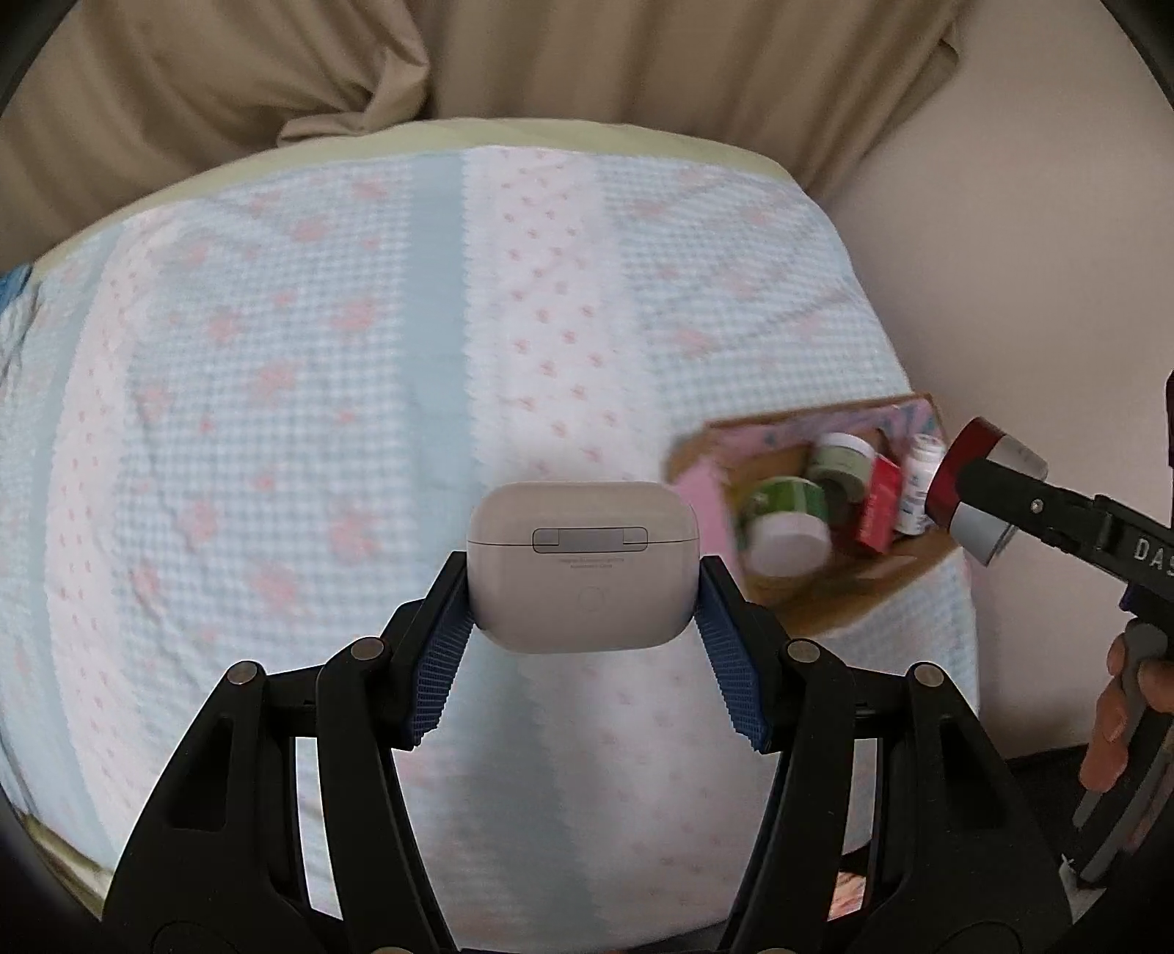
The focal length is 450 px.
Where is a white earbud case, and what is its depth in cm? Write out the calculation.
Pixel: (583, 561)
Edges: (467, 568), (698, 568)
Span in pixels = 698 - 467 = 231 px
Real span: about 5.2 cm
Depth = focal length * real span / span in pixels = 450 * 5.2 / 231 = 10.1 cm
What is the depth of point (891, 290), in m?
0.707
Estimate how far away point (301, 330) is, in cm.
39.0
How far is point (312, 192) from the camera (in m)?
0.459
